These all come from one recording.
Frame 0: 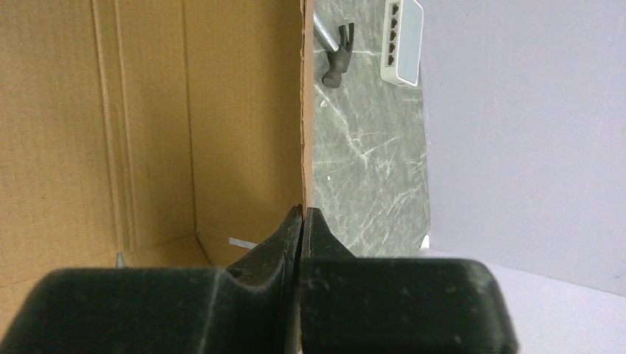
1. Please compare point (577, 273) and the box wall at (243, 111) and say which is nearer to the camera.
the box wall at (243, 111)
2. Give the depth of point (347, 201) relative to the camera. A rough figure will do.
roughly 374 mm
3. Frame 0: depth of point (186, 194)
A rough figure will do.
roughly 208 mm
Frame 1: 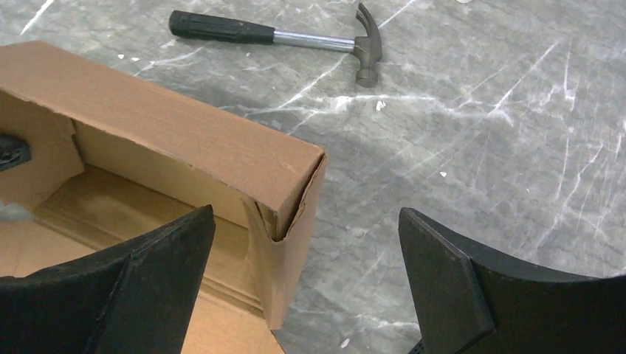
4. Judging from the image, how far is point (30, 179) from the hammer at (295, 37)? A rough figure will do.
roughly 207 mm
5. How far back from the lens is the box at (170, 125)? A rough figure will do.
roughly 137 mm
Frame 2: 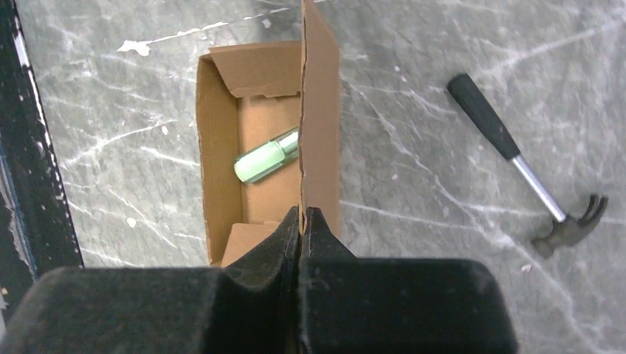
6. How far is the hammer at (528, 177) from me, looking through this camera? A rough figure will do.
roughly 260 mm
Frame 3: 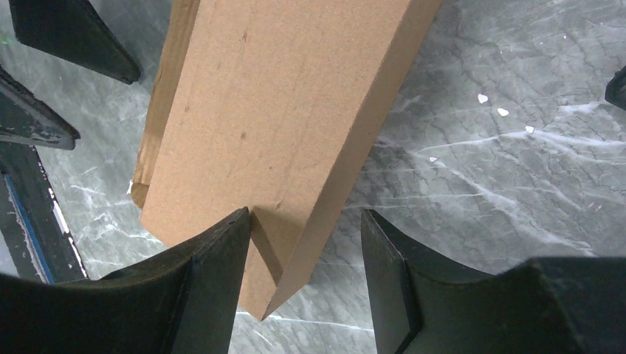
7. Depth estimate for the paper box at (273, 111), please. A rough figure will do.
roughly 137 mm
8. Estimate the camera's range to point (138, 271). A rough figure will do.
roughly 75 mm
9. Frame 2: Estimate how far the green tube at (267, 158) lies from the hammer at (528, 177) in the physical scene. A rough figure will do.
roughly 219 mm
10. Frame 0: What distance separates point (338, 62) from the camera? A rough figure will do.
roughly 305 mm
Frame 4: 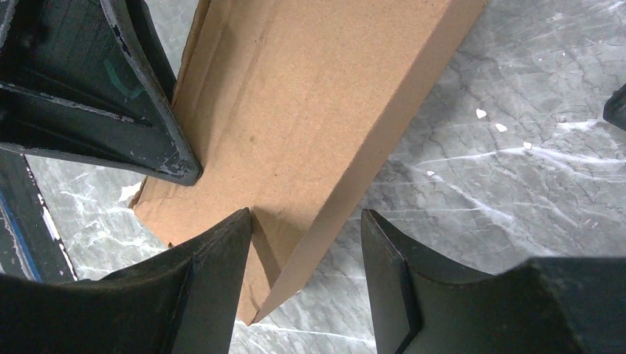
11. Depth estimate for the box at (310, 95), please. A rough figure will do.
roughly 127 mm
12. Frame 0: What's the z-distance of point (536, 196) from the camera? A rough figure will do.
roughly 495 mm
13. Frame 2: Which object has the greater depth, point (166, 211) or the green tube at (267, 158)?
point (166, 211)
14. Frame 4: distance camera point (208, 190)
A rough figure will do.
roughly 157 mm
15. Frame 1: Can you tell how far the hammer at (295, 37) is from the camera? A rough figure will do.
roughly 254 mm
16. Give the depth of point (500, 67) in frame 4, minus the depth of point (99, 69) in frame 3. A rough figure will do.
-86 mm
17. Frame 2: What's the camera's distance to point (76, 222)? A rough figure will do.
roughly 346 mm
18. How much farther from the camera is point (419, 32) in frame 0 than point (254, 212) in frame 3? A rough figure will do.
277 mm
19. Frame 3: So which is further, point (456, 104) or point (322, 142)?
point (456, 104)
